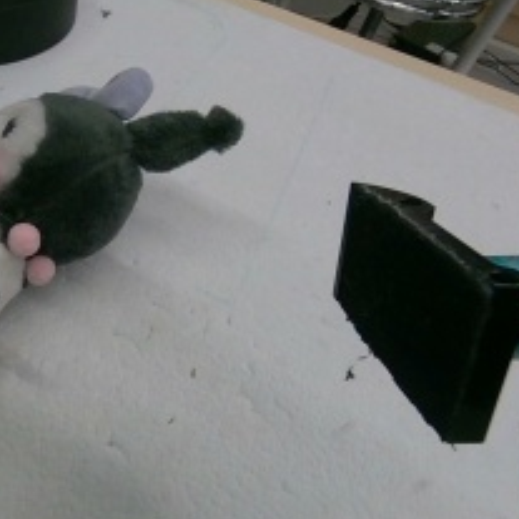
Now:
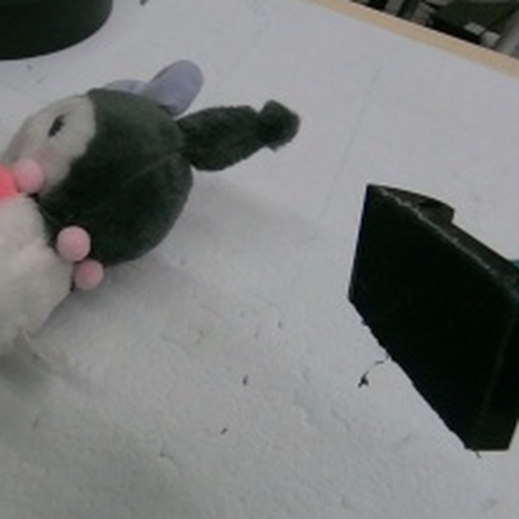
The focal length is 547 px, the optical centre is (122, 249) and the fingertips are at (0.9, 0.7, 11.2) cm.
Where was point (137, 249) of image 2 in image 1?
[88, 246]
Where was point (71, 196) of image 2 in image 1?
[22, 194]
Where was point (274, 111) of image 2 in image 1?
[218, 116]
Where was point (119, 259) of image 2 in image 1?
[70, 256]
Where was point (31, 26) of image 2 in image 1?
out of view
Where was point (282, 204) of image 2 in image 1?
[232, 206]
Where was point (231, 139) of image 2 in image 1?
[177, 141]
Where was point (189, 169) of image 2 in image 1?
[137, 169]
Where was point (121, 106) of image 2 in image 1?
[71, 109]
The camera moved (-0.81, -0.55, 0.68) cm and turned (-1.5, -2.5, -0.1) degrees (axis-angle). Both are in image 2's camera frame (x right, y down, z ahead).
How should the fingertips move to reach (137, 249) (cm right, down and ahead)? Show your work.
In image 1: (88, 246)
Lens distortion: small
Without the rotation = (88, 246) rotated by (1.5, 2.5, 0.1) degrees = (112, 232)
Shift in x = 112 - 137 = -25 px
Pixels from centre = 112 - 122 = -10 px
Depth = (focal length * move right - pixels from centre * move ahead) / shift = (547 * (-0.81) - (-10) * 0.68) / (-25) = (-443.07 - (-6.8)) / (-25) = -436.27 / (-25) = 17.5 cm
Right of the camera = (x - centre x) * depth / focal length = (137 - 122) * 17.5 / 547 = 0.5 cm
Down from the camera = (y - centre y) * depth / focal length = (249 - 249) * 17.5 / 547 = 0.0 cm
Offset = (right, down, depth) - fingertips = (0.5, 0.0, 17.5) - (0.9, 0.7, 11.2) = (-0.4, -0.7, 6.3) cm
Between the fingers? no
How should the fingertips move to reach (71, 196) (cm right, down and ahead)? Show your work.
In image 1: (22, 194)
Lens distortion: small
Without the rotation = (22, 194) rotated by (1.5, 2.5, 0.1) degrees = (46, 180)
Shift in x = 46 - 71 = -25 px
Pixels from centre = 46 - 122 = -76 px
Depth = (focal length * move right - pixels from centre * move ahead) / shift = (547 * (-0.81) - (-76) * 0.68) / (-25) = (-443.07 - (-51.68)) / (-25) = -391.39 / (-25) = 15.7 cm
Right of the camera = (x - centre x) * depth / focal length = (71 - 122) * 15.7 / 547 = -1.5 cm
Down from the camera = (y - centre y) * depth / focal length = (196 - 249) * 15.7 / 547 = -1.5 cm
Offset = (right, down, depth) - fingertips = (-1.5, -1.5, 15.7) - (0.9, 0.7, 11.2) = (-2.4, -2.2, 4.5) cm
Between the fingers? no
